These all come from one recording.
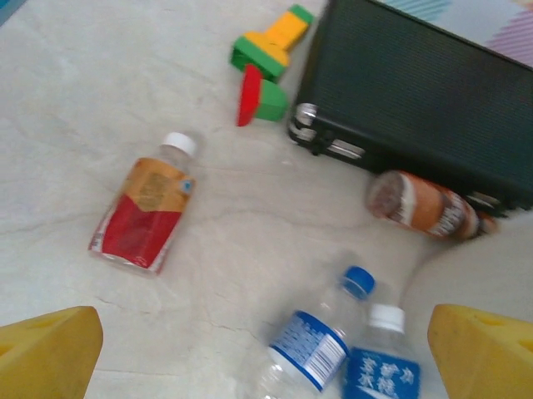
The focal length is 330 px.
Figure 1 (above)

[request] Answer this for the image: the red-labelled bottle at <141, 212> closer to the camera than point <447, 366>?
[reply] no
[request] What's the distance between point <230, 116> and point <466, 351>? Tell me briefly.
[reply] ~13.3 in
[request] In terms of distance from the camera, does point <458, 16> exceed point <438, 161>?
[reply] yes
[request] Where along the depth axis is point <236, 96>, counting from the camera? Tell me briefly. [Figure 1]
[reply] 15.2 in from the camera.
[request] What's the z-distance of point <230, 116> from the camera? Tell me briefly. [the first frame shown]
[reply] It's 14.8 in away.
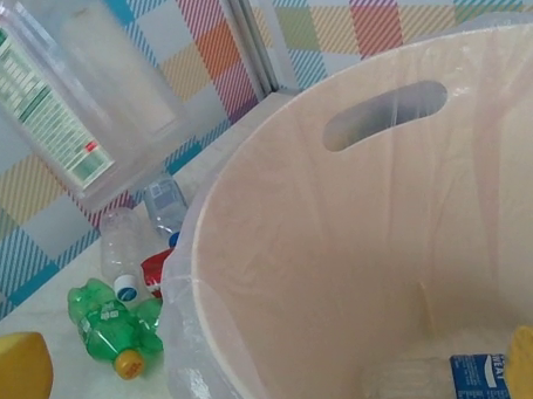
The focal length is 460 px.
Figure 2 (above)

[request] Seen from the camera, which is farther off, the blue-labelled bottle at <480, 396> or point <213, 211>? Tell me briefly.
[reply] My answer is the blue-labelled bottle at <480, 396>.
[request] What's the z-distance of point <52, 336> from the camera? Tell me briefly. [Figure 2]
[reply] Approximately 25.1 in.
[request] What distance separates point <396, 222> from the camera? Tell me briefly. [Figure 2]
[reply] Depth: 14.4 in.
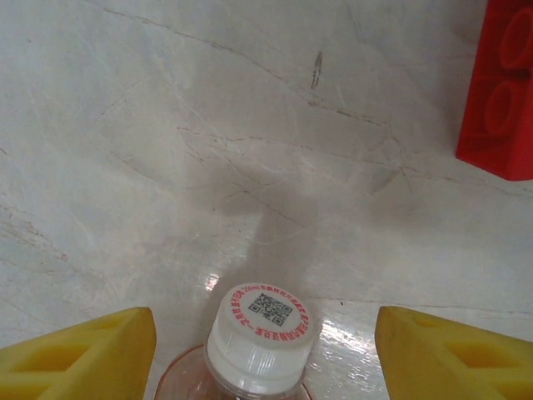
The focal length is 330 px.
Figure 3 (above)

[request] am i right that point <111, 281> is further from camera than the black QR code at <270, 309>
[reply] yes
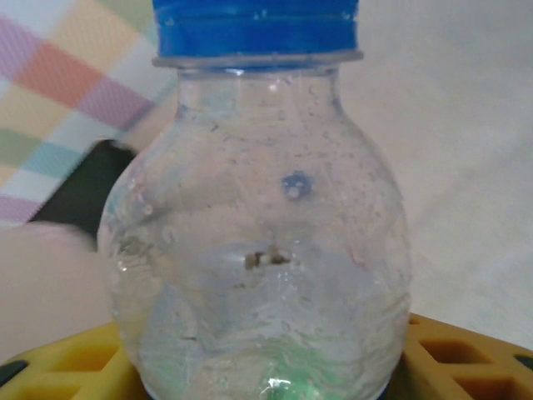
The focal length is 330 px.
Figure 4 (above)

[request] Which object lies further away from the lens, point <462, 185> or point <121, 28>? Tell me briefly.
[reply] Point <121, 28> is the more distant one.
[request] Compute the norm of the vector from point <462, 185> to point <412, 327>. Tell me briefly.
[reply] roughly 10.4 in
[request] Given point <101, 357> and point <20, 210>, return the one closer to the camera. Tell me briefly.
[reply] Point <101, 357> is nearer.
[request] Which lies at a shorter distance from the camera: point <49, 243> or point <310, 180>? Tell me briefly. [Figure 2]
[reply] point <310, 180>
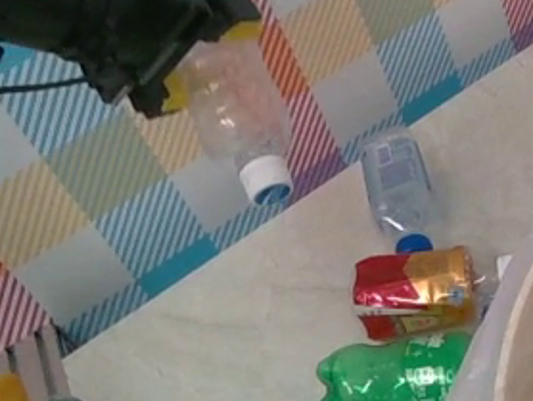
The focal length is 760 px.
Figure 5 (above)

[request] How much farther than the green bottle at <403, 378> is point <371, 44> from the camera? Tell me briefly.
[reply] Approximately 12.1 in.
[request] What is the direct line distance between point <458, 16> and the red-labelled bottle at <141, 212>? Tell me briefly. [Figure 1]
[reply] 20.7 in
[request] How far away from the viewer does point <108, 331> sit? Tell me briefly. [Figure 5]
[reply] It's 30.7 in away.
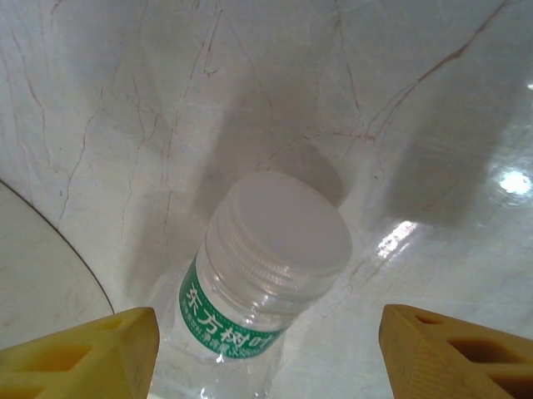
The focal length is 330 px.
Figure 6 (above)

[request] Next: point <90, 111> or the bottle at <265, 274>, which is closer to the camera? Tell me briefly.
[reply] The bottle at <265, 274> is closer to the camera.
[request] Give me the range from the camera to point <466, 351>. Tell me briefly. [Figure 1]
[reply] 3.0 in from the camera.
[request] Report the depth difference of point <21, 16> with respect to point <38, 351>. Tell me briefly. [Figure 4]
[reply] 13.1 in.
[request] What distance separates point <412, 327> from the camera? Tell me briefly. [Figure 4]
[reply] That's 3.0 in.
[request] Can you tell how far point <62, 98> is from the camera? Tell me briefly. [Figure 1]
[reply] Approximately 13.3 in.
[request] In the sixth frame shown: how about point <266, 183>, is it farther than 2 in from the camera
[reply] yes
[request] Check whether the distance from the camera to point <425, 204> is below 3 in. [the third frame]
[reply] no
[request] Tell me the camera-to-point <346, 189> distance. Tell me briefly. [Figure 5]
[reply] About 30.9 in.
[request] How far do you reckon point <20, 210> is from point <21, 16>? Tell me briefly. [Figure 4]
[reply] 17.3 in or so.
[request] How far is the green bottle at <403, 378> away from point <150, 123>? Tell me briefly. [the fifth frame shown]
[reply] Roughly 15.0 in in a straight line.
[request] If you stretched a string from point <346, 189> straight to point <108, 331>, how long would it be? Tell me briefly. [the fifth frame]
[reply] It's about 10.6 in.
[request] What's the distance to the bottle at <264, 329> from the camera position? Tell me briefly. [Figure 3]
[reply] Estimated at 3.6 in.
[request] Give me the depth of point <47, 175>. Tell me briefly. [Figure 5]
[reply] Roughly 29.7 in from the viewpoint.
